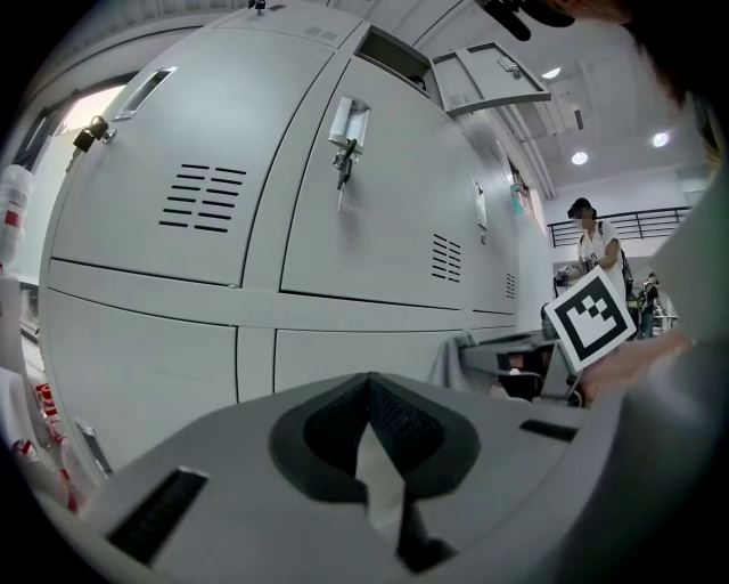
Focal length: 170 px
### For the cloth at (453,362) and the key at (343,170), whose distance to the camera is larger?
The cloth.

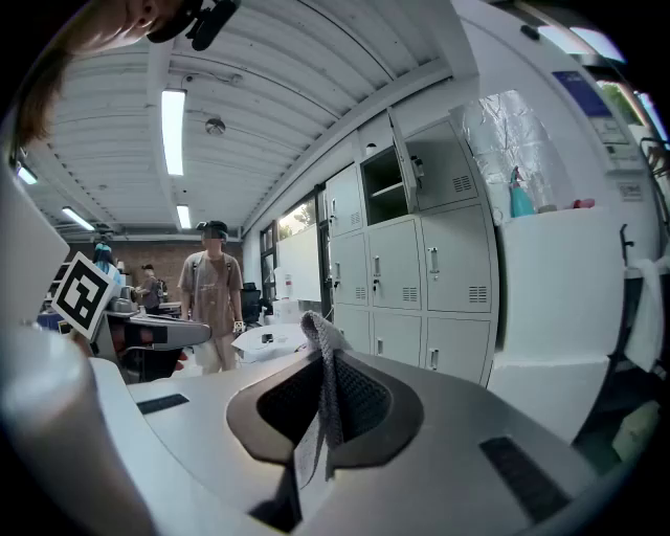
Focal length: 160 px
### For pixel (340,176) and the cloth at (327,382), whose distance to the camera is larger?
Pixel (340,176).

